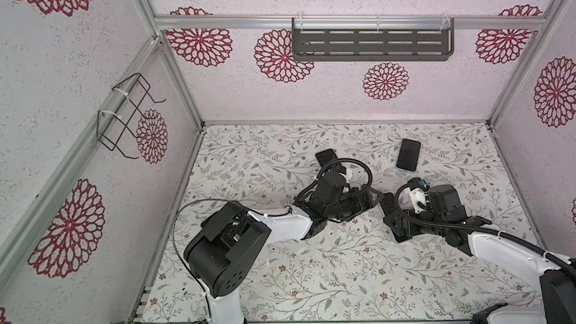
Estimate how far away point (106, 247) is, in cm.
77.5
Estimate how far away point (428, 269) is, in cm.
87.9
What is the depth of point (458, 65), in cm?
109.2
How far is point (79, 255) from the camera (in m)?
0.690
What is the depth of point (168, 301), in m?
0.824
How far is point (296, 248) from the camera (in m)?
0.917
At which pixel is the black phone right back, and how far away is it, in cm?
(408, 158), 114.2 cm
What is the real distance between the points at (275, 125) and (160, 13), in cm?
51.8
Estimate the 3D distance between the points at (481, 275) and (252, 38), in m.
0.985
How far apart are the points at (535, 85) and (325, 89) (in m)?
0.720
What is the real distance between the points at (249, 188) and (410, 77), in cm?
69.5
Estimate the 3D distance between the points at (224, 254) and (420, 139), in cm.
89.1
